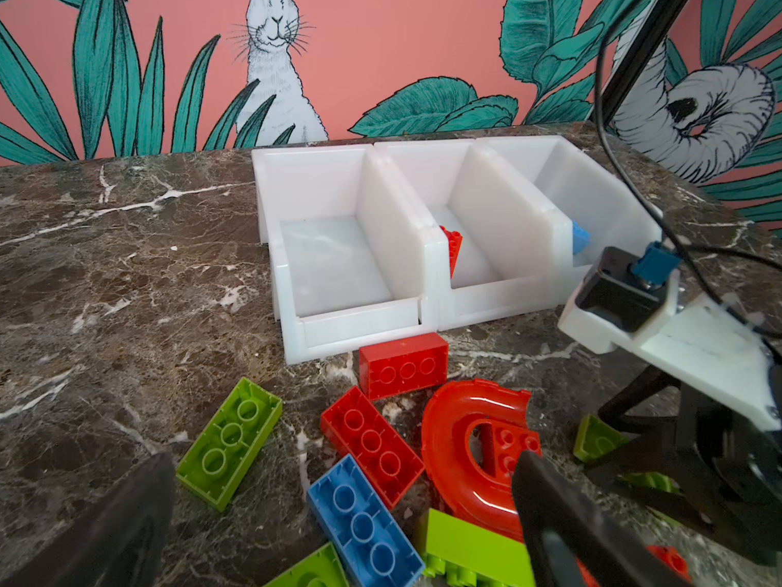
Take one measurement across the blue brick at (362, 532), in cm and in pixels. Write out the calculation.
True size ≈ 3.3 cm
Edges: (337, 549), (389, 514)
Size in pixels = √((389 − 337)² + (549 − 514)²) = 63 px
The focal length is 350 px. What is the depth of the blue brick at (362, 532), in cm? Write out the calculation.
Depth = focal length × true size ÷ size in pixels = 350 × 3.3 ÷ 63 = 18.3 cm
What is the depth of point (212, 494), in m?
0.20
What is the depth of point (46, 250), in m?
0.32
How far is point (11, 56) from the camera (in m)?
0.36
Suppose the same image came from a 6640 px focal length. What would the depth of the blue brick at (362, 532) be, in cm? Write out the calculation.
Depth = focal length × true size ÷ size in pixels = 6640 × 3.3 ÷ 63 = 347.8 cm
